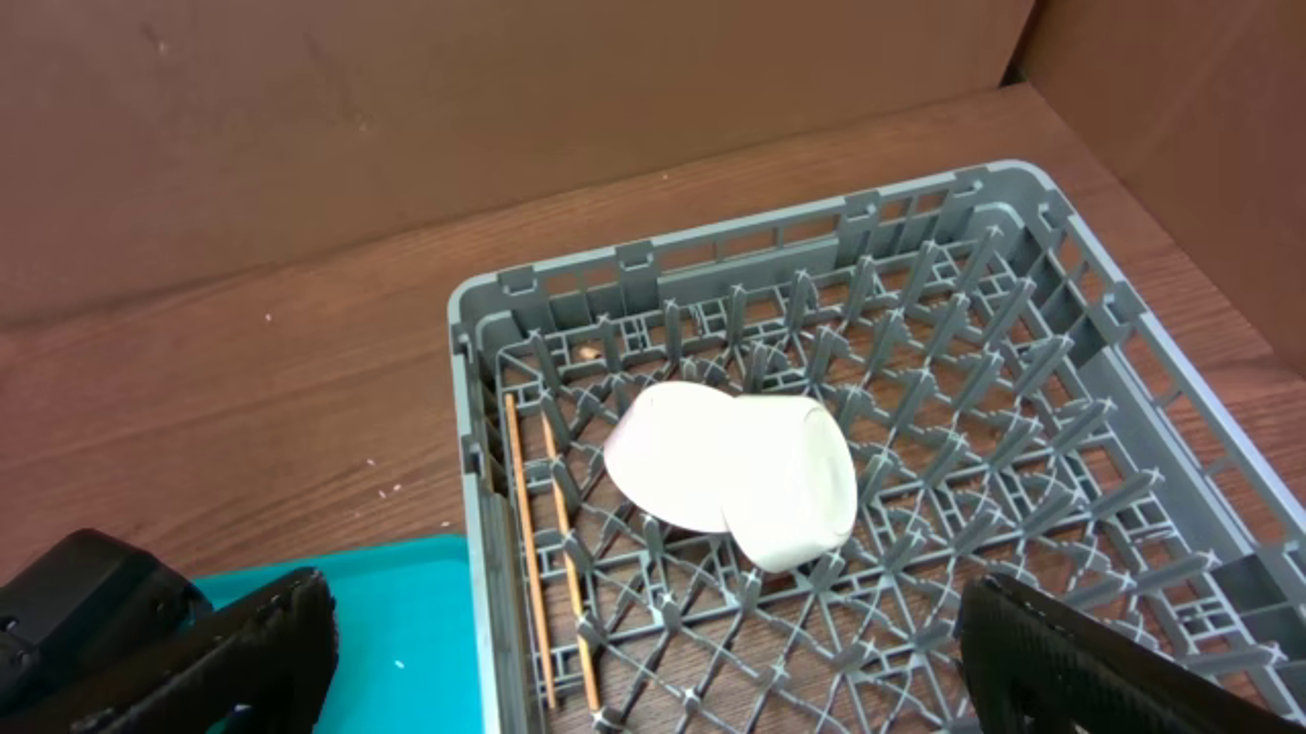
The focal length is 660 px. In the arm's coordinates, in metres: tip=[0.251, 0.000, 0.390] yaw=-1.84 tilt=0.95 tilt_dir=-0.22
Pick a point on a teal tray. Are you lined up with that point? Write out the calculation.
Teal tray: at (405, 684)
Spot straight below the gripper: (688, 713)
Error right in the image ≈ -0.198 m
Error up in the image ≈ 0.017 m
Image right, in the arm's axes = (cos(yaw), sin(yaw)) = (cos(-1.84), sin(-1.84)) = (-0.266, -0.964)
Image up, in the arm's axes = (-sin(yaw), cos(yaw)) = (0.964, -0.266)
Move = error right × image right + error up × image up = -0.198 × (-0.266, -0.964) + 0.017 × (0.964, -0.266) = (0.069, 0.186) m
Goal = tip + move = (0.251, 0.000) + (0.069, 0.186) = (0.320, 0.186) m
Distance to move = √(0.069² + 0.186²) = 0.198 m
Lined up (within 0.02 m)? 0.198 ≥ 0.02, so no
